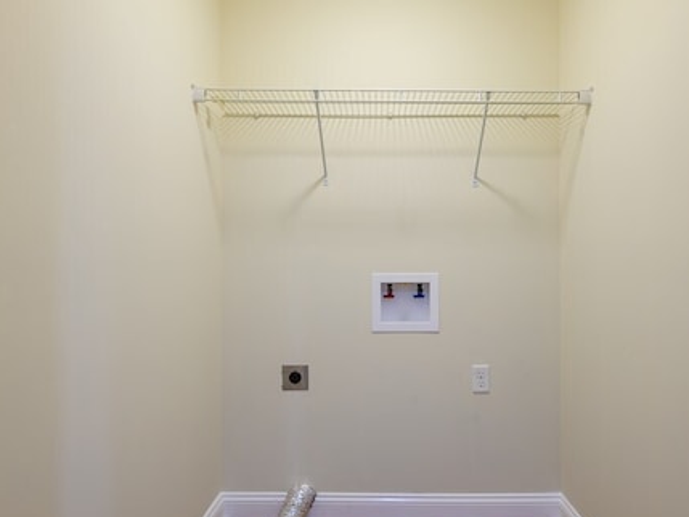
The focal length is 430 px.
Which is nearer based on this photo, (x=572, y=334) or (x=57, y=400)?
(x=57, y=400)

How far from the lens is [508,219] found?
1.85 m

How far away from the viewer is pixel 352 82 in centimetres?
190

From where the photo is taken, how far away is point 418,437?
1.87m

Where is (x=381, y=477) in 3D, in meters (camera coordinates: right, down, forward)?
(0.17, 0.98, 1.88)

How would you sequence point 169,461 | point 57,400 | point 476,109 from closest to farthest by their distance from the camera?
point 57,400
point 169,461
point 476,109

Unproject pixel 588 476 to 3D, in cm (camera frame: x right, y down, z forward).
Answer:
(95, 84, 157)

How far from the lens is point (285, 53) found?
1925 mm

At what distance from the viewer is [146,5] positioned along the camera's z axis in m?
1.39

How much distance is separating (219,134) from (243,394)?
1.16 metres

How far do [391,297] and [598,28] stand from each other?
132cm

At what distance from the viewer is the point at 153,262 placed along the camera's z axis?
1389 mm

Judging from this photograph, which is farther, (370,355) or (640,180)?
(370,355)

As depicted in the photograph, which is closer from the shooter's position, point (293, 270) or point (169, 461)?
point (169, 461)

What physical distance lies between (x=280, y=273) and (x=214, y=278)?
28cm

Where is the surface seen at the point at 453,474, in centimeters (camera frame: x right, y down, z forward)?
(49, 96, 185)

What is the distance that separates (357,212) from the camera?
1.90 m

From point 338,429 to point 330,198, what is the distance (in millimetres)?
1031

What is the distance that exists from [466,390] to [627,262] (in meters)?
0.87

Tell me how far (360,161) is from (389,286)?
1.88ft

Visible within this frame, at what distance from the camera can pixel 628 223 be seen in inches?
51.8

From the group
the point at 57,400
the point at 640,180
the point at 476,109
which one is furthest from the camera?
the point at 476,109

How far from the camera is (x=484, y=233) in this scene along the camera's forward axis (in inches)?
73.1
